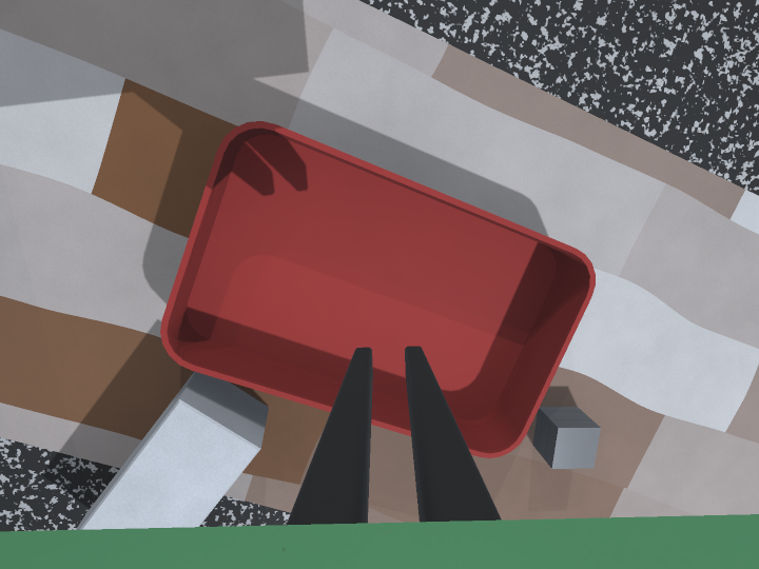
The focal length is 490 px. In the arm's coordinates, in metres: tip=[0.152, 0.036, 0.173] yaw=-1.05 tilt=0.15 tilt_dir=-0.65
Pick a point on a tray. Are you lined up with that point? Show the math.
Tray: at (373, 279)
Where the gripper would land: (363, 295)
Error right in the image: about 0.004 m
Error up in the image: about 0.008 m
Image right, in the arm's axes = (cos(yaw), sin(yaw)) = (cos(-1.05), sin(-1.05)) = (0.498, -0.867)
Image up, in the arm's axes = (-sin(yaw), cos(yaw)) = (0.867, 0.498)
Move = error right * image right + error up * image up = 0.004 * (0.498, -0.867) + 0.008 * (0.867, 0.498) = (0.009, 0.001) m
Goal = tip + move = (0.152, 0.036) + (0.009, 0.001) = (0.161, 0.037) m
Length of the move = sqrt(0.009^2 + 0.001^2) = 0.009 m
Lined up (within 0.02 m)? 0.009 < 0.02, so yes
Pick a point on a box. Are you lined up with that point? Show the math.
Box: at (183, 459)
Where the gripper would land: (363, 295)
Error right in the image: about -0.077 m
Error up in the image: about -0.054 m
Image right, in the arm's axes = (cos(yaw), sin(yaw)) = (cos(-1.05), sin(-1.05)) = (0.498, -0.867)
Image up, in the arm's axes = (-sin(yaw), cos(yaw)) = (0.867, 0.498)
Move = error right * image right + error up * image up = -0.077 * (0.498, -0.867) + (-0.054) * (0.867, 0.498) = (-0.085, 0.040) m
Goal = tip + move = (0.152, 0.036) + (-0.085, 0.040) = (0.067, 0.076) m
Length of the move = sqrt((-0.085)^2 + 0.040^2) = 0.094 m
Lined up (within 0.02 m)? 0.094 >= 0.02, so no
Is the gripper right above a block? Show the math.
Block: at (566, 437)
Where the gripper would land: (363, 295)
Error right in the image: about 0.093 m
Error up in the image: about -0.072 m
Image right, in the arm's axes = (cos(yaw), sin(yaw)) = (cos(-1.05), sin(-1.05)) = (0.498, -0.867)
Image up, in the arm's axes = (-sin(yaw), cos(yaw)) = (0.867, 0.498)
Move = error right * image right + error up * image up = 0.093 * (0.498, -0.867) + (-0.072) * (0.867, 0.498) = (-0.016, -0.116) m
Goal = tip + move = (0.152, 0.036) + (-0.016, -0.116) = (0.136, -0.080) m
Length of the move = sqrt((-0.016)^2 + (-0.116)^2) = 0.117 m
Lined up (within 0.02 m)? 0.117 >= 0.02, so no
